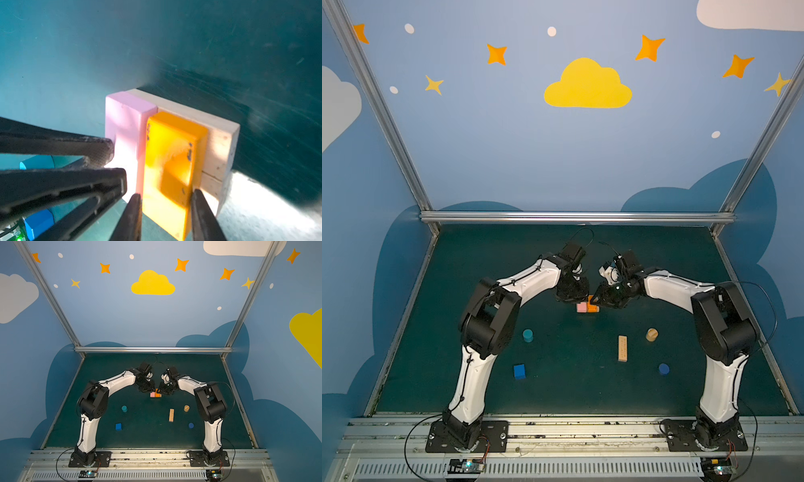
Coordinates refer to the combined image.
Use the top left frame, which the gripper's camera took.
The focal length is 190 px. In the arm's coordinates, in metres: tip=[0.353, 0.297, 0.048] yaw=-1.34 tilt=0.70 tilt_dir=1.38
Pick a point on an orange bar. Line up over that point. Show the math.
Orange bar: at (170, 161)
Where the gripper would land: (163, 197)
Gap right in the picture ≈ 0.004 m
Gap up in the picture ≈ 0.020 m
Picture right, in the arm's axes = (cos(yaw), sin(yaw)) = (cos(-1.34), sin(-1.34)) = (0.229, -0.973)
Picture up, in the arm's axes = (-sin(yaw), cos(yaw)) = (0.973, 0.229)
Move = gap right × picture right + gap up × picture up = 0.004 × (0.229, -0.973) + 0.020 × (0.973, 0.229) = (0.020, 0.001) m
Goal = tip + move = (0.353, 0.297) + (0.020, 0.001) = (0.373, 0.298) m
Length of the move = √(0.020² + 0.001²) = 0.02002 m
Lined up already (within 0.02 m)? 0.02002 ≥ 0.02, so no
